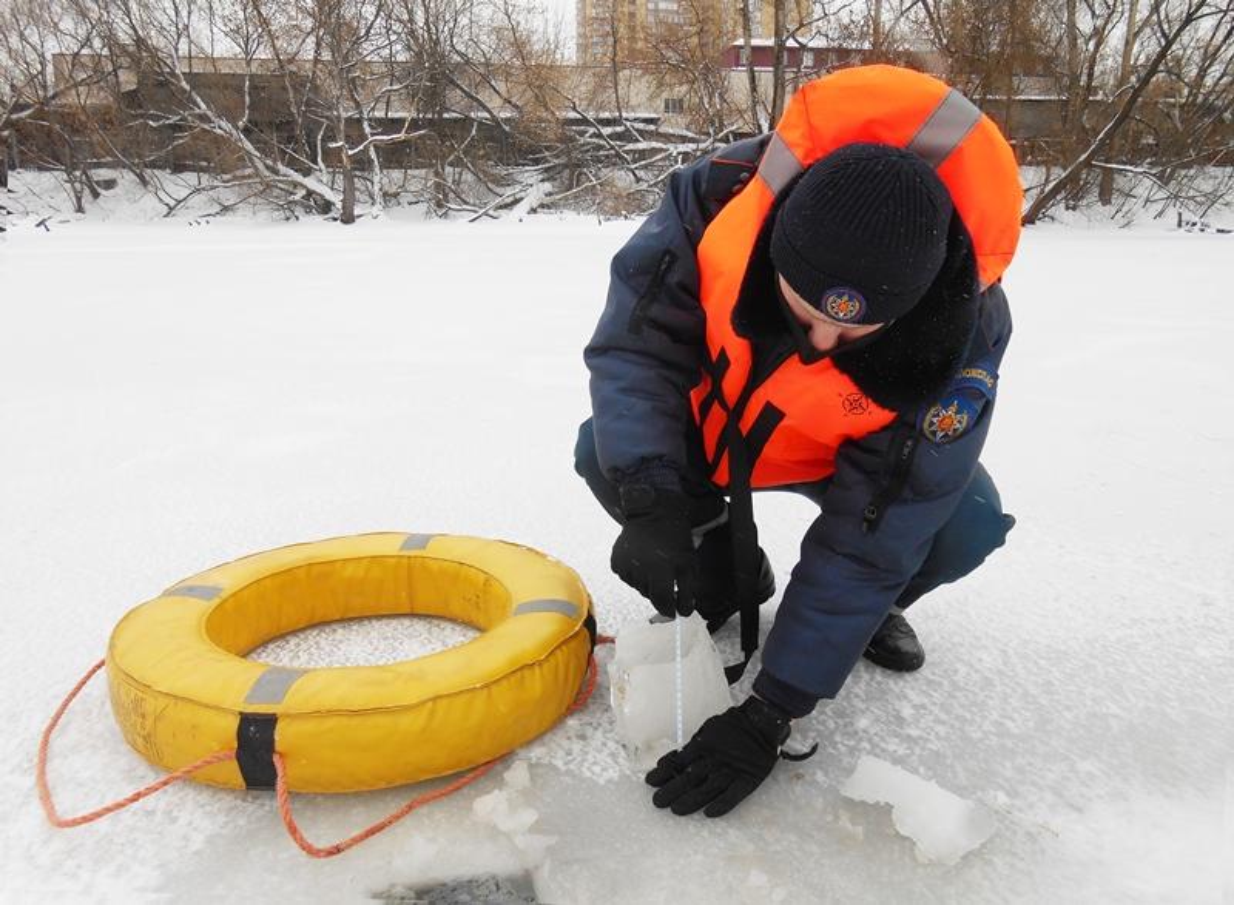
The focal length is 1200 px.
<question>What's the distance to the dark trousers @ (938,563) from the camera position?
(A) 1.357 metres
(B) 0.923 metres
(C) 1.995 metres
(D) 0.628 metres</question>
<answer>C</answer>
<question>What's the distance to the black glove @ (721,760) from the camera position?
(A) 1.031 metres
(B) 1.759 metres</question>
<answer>B</answer>
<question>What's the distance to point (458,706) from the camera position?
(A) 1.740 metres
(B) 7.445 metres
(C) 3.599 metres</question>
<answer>A</answer>
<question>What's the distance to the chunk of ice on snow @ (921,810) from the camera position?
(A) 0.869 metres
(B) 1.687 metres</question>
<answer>B</answer>
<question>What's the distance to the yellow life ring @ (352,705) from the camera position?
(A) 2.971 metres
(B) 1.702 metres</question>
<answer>B</answer>
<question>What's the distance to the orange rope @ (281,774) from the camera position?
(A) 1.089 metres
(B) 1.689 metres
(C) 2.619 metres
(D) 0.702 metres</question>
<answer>B</answer>
